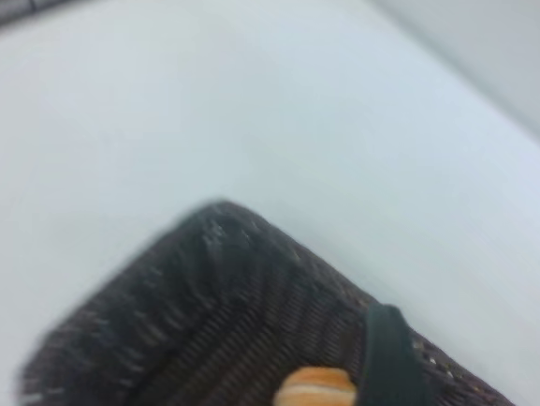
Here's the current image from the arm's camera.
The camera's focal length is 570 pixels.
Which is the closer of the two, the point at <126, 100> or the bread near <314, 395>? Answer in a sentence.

The point at <126, 100> and the bread near <314, 395> differ in depth, and the closer of them is the bread near <314, 395>.

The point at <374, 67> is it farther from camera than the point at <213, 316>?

yes

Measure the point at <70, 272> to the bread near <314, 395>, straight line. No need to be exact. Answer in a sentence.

Taking depth into account, the point at <70, 272> and the bread near <314, 395> are 0.24 m apart.

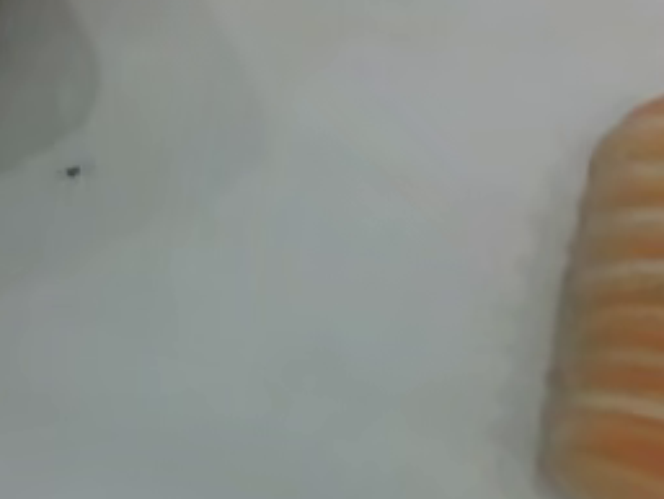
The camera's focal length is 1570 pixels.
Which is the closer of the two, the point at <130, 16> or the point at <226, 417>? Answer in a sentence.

The point at <130, 16> and the point at <226, 417> differ in depth, and the closer of them is the point at <226, 417>.

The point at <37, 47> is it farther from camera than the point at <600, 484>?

yes

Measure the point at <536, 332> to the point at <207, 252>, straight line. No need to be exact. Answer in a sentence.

Taking depth into account, the point at <536, 332> and the point at <207, 252> are 0.11 m apart.

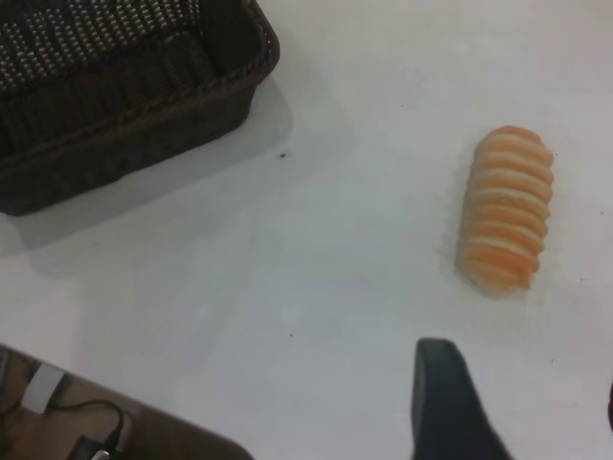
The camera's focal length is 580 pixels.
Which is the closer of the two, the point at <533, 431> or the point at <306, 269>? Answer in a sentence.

The point at <533, 431> and the point at <306, 269> differ in depth, and the closer of them is the point at <533, 431>.

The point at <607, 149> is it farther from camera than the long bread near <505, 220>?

yes

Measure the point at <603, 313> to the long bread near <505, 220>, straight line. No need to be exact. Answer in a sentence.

Taking depth into account, the point at <603, 313> and the long bread near <505, 220> are 0.10 m apart.

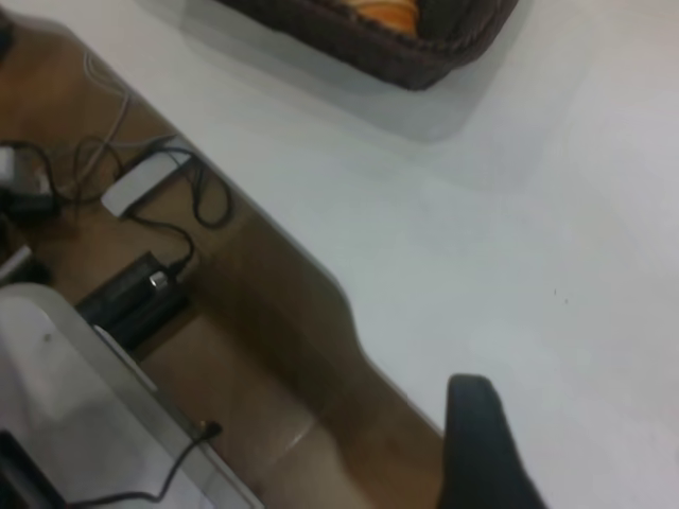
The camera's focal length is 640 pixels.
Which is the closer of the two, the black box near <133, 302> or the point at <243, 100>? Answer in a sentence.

The black box near <133, 302> and the point at <243, 100> differ in depth, and the closer of them is the point at <243, 100>.

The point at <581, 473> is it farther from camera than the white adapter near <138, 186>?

no

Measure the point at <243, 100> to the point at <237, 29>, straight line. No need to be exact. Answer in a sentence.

Taking depth into account, the point at <243, 100> and the point at <237, 29> are 0.07 m apart.

